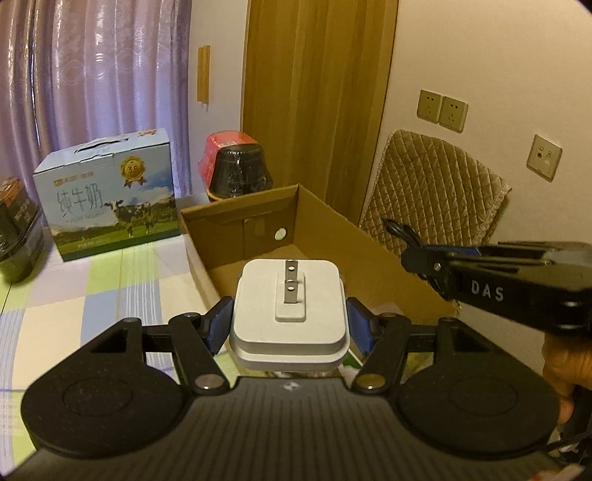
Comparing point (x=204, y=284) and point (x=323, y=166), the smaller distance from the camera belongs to point (x=204, y=284).
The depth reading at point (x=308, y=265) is 0.153m.
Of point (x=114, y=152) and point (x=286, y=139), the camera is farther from point (x=286, y=139).
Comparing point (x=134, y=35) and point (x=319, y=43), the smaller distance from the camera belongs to point (x=319, y=43).
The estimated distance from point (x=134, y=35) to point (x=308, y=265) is 1.429m.
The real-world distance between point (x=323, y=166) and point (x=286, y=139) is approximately 0.171m.
